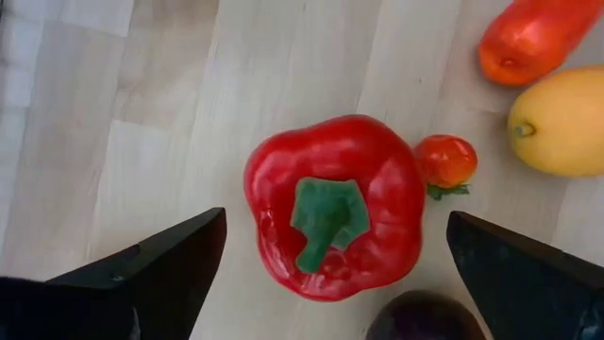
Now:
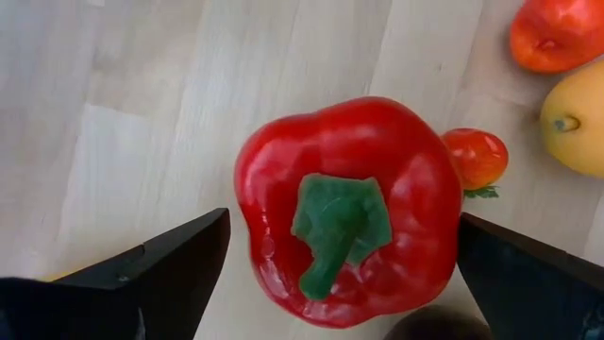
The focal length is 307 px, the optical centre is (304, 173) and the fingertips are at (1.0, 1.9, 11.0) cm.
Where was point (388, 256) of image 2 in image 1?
[368, 241]
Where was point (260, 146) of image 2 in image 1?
[264, 156]
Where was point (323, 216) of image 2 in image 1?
[315, 211]
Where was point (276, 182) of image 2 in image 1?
[277, 185]
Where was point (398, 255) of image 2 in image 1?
[376, 240]
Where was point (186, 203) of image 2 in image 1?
[201, 202]
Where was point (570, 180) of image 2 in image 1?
[534, 177]
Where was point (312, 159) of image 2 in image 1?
[306, 166]
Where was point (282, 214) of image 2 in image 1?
[283, 210]
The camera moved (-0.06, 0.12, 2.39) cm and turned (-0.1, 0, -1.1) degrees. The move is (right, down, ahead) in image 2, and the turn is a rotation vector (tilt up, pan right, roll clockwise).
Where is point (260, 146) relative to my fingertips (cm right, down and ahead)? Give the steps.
Same point in image 1: (264, 156)
Lens distortion: small
Without the rotation = (264, 156) rotated by (0.1, 0, 1.1) degrees = (264, 155)
Disparity in y = 155 - 146 = 9 px, too small to triangulate
Depth by eye: about 9.5 cm
Right of the camera = (x - centre x) * depth / focal length = (260 - 304) * 9.5 / 307 = -1.4 cm
Down from the camera = (y - centre y) * depth / focal length = (146 - 173) * 9.5 / 307 = -0.8 cm
From the fingertips = (right, down, depth) - fingertips = (-1.4, -0.8, 9.5) - (1.0, 1.9, 11.0) = (-2.4, -2.7, -1.5) cm
Would the fingertips close on that exact spot? no
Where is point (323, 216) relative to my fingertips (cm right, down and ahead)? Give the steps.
Same point in image 1: (315, 211)
Lens distortion: small
Without the rotation = (315, 211) rotated by (0.1, 0, 1.1) degrees = (314, 211)
Disparity in x = 314 - 323 = -9 px, too small to triangulate
Depth by eye: about 8.3 cm
Right of the camera = (x - centre x) * depth / focal length = (323 - 304) * 8.3 / 307 = 0.5 cm
Down from the camera = (y - centre y) * depth / focal length = (216 - 173) * 8.3 / 307 = 1.2 cm
From the fingertips = (right, down, depth) - fingertips = (0.5, 1.2, 8.3) - (1.0, 1.9, 11.0) = (-0.5, -0.7, -2.7) cm
Would the fingertips close on that exact spot? maybe
